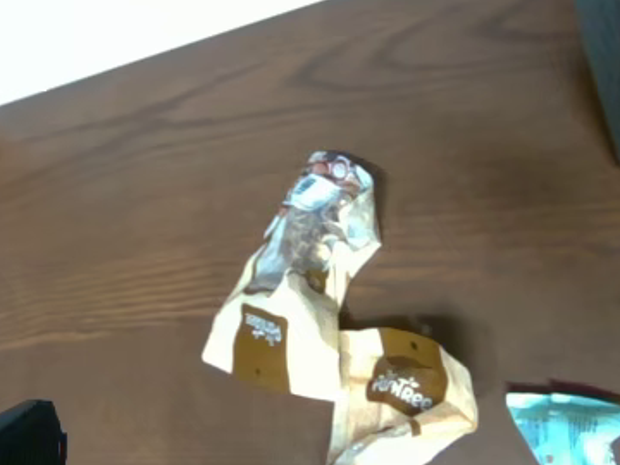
Quick one: how much further out is the spot at (97,104) than the spot at (496,381)?
1. 9.7 cm 2. 28.5 cm 3. 16.6 cm 4. 5.7 cm
Answer:
2.
Would you say the spot at (154,457) or the spot at (24,252) is farther from the camera?
1. the spot at (24,252) 2. the spot at (154,457)
Answer:
1.
I'd like to know which is nearer the camera: the spot at (560,319) or the spot at (271,128).
1. the spot at (560,319) 2. the spot at (271,128)
Answer:
1.
Find the distance between the spot at (550,321) and the camera.
1. 43.1 cm 2. 74.1 cm
Answer:
1.
Calculate the distance from the spot at (271,128) to the spot at (97,104).
1. 53.5 cm 2. 12.7 cm 3. 26.1 cm
Answer:
3.
Calculate the distance from the spot at (496,381) to the spot at (154,457).
1. 31.4 cm 2. 19.3 cm
Answer:
1.
Distance between the spot at (560,319) and the spot at (24,252) please
1. 35.4 cm 2. 58.6 cm 3. 96.8 cm
Answer:
2.
